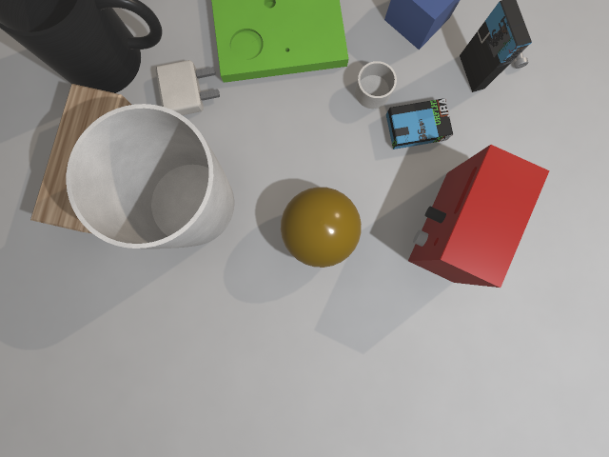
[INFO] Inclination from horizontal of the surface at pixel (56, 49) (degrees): 90°
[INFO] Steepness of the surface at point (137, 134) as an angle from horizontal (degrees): 87°
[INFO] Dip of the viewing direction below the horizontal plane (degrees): 84°
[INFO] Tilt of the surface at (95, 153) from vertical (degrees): 2°
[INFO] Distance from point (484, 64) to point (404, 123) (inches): 3.3in
